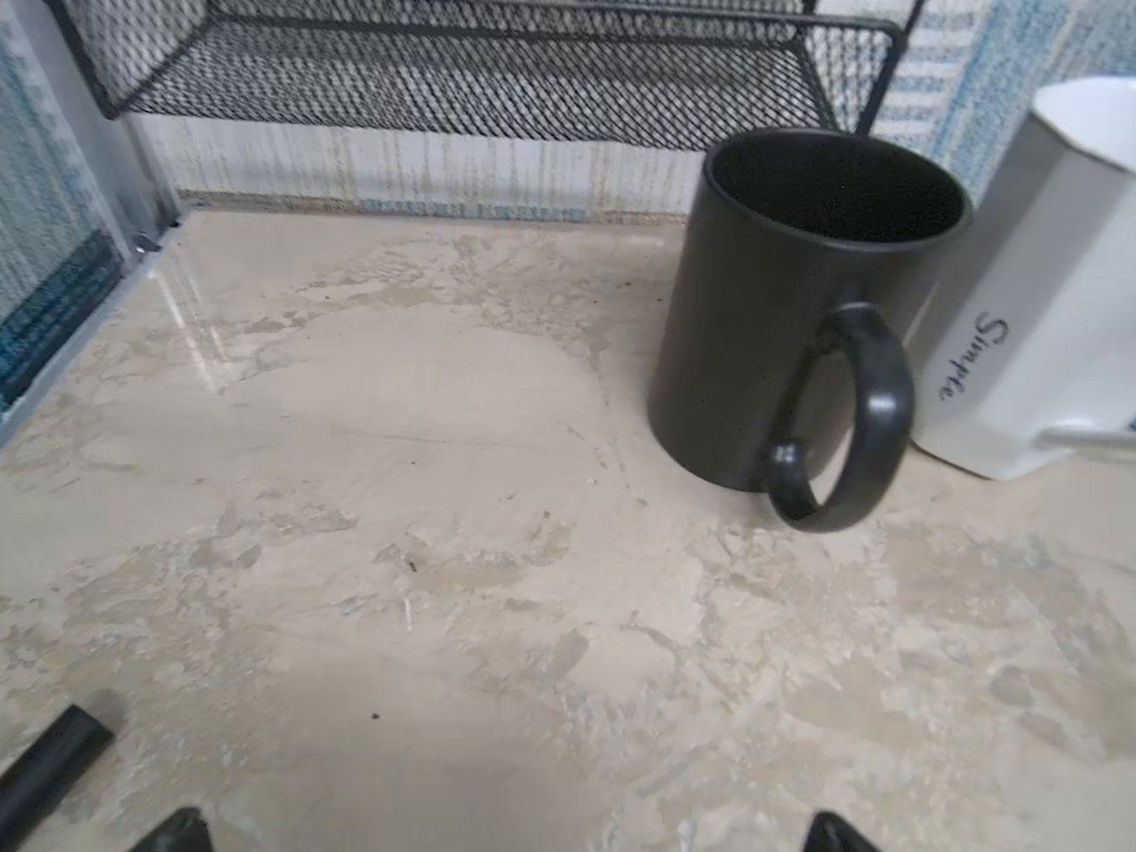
Operator: Hit the black mug from its right side, as seen in the image: would it move toward the picture's middle?
Robot: yes
Operator: Is the right half of the image free of the black mug?
Robot: no
